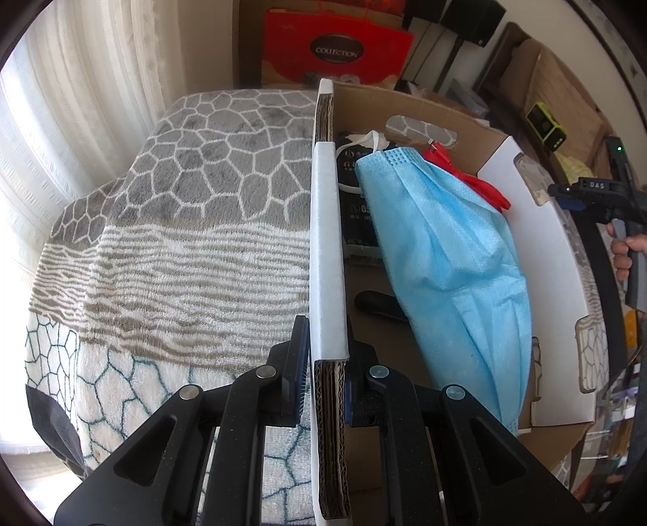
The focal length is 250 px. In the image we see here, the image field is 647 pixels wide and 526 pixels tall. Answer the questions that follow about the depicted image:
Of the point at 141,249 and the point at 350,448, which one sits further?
the point at 141,249

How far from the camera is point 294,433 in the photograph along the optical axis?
105mm

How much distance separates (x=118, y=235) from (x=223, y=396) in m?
0.147

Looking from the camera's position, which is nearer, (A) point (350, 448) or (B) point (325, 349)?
(B) point (325, 349)

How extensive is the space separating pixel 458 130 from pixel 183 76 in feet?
1.013

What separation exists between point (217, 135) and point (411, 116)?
0.534ft

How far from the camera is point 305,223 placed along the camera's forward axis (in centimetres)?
15.9

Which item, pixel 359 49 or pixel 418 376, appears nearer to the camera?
pixel 418 376

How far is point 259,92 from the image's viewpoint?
22.1 centimetres

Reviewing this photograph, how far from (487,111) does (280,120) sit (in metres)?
0.891

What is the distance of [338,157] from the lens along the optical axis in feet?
0.503

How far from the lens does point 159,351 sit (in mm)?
113

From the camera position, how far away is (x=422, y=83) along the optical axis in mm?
790

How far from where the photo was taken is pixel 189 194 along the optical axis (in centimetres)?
15.8

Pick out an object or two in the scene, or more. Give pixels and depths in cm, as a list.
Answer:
- grey patterned blanket [194,227]: 14.8 cm
- blue face mask [449,267]: 9.6 cm
- dark packet [356,214]: 13.4 cm
- red strap [477,182]: 15.9 cm
- cardboard box [325,250]: 8.1 cm

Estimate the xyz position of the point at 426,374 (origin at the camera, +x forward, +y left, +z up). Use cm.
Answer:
(12.6, -6.1, -6.6)

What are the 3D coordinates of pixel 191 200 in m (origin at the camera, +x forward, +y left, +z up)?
(0.156, 0.092, 0.043)

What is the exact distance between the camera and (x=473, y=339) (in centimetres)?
9.2
